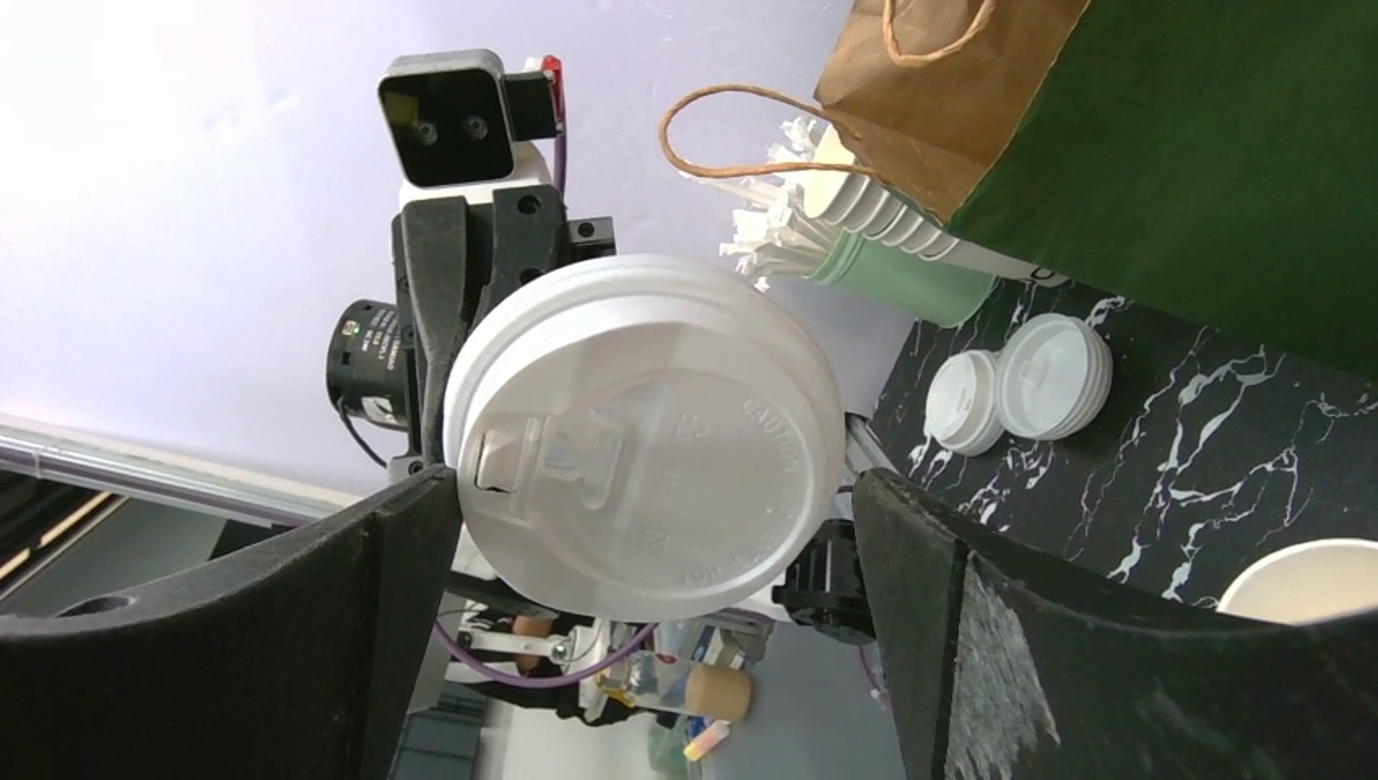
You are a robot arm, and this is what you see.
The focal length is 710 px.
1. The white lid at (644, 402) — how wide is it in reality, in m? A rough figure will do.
0.08 meters
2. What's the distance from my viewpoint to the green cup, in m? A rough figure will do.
0.65 meters
